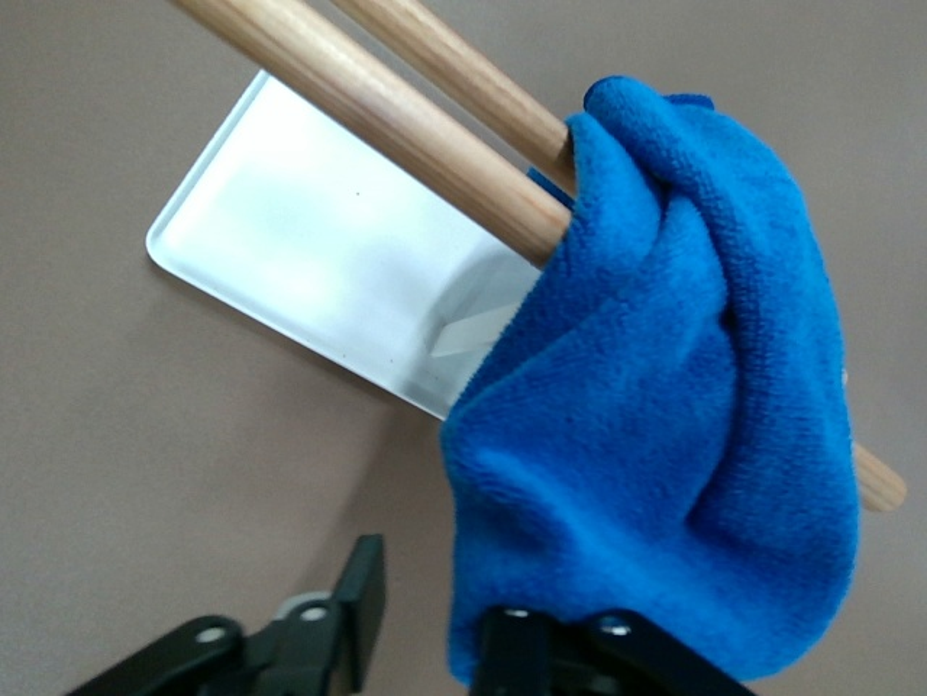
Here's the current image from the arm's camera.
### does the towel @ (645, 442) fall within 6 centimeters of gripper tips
No

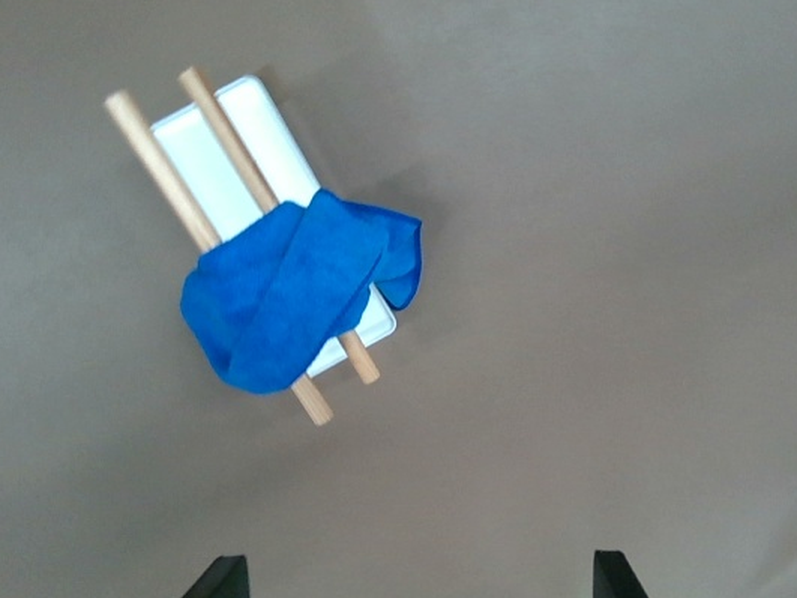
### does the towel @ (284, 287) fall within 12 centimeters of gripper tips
No

